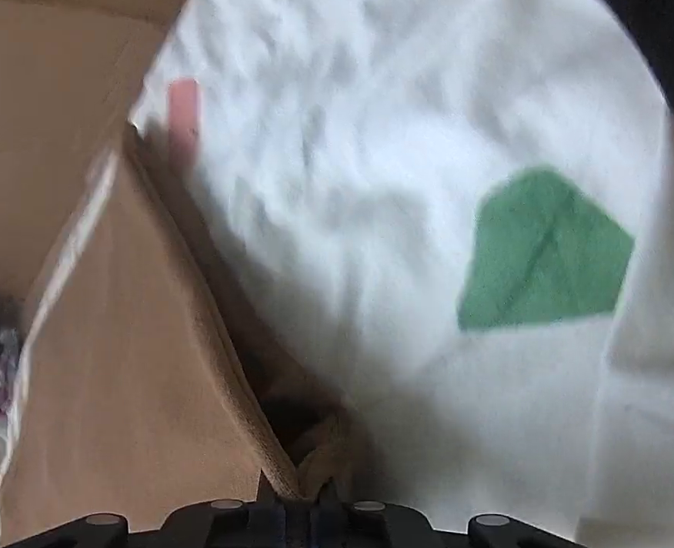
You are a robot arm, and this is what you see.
closest to cam between the surface at x=341, y=304 and the surface at x=131, y=177?

the surface at x=341, y=304

The surface at x=408, y=529 nearer to the lens than the surface at x=409, y=248? Return a boolean.

true

The surface at x=1, y=118 closer than 86 cm to the lens? Return a boolean.

true

Please determine whether the surface at x=54, y=95 is closer to the camera than the surface at x=492, y=152. Return a boolean.

false

If you stretched a string from the surface at x=341, y=304 straight to the surface at x=54, y=95, how long would it be?

39.8 cm

